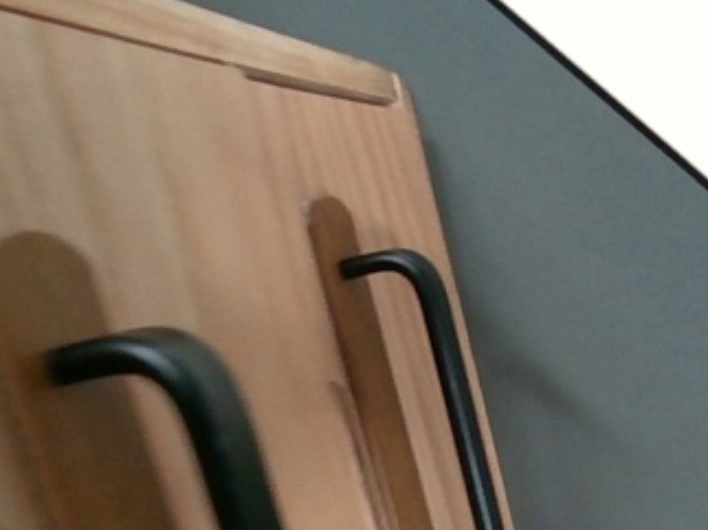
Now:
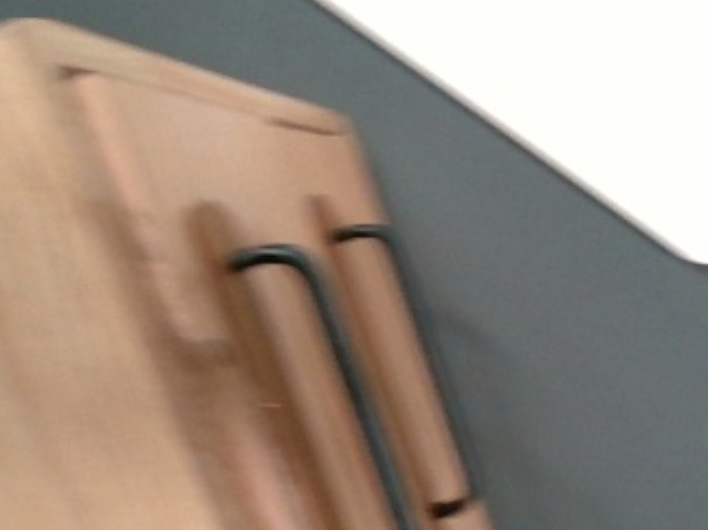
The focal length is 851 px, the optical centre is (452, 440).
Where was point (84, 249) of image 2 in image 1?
out of view
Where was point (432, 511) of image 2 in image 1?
out of view
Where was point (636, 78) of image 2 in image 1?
out of view
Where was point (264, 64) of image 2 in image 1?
out of view
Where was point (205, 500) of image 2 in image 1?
out of view
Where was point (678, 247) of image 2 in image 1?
out of view
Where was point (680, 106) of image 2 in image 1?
out of view
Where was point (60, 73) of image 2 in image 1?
out of view
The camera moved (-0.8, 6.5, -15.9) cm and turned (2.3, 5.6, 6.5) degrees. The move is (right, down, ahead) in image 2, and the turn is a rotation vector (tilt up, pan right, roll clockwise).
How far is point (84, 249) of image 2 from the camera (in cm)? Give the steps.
Match in image 1: out of view, so can't triangulate
Depth ≈ 25.2 cm
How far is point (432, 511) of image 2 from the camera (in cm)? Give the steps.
Match in image 1: out of view, so can't triangulate
Depth ≈ 47.9 cm
